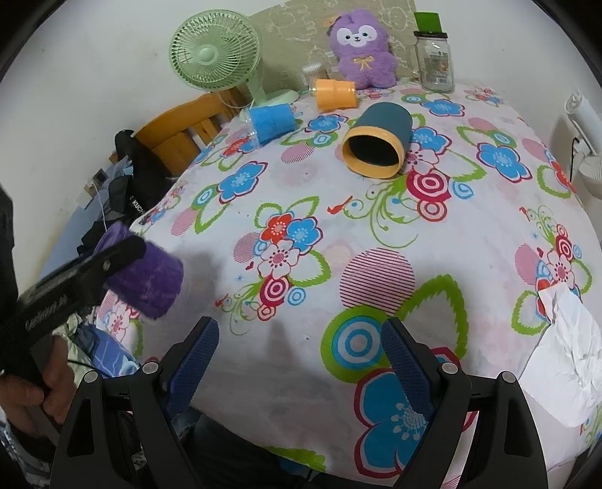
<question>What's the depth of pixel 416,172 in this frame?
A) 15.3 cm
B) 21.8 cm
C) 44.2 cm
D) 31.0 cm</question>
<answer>B</answer>
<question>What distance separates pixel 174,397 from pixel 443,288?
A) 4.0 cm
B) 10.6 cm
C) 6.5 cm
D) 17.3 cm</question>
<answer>D</answer>
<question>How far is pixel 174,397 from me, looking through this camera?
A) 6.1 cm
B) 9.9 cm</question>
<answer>A</answer>
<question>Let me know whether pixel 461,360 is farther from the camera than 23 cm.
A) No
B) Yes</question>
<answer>A</answer>
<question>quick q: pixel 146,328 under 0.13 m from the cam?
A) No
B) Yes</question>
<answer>A</answer>
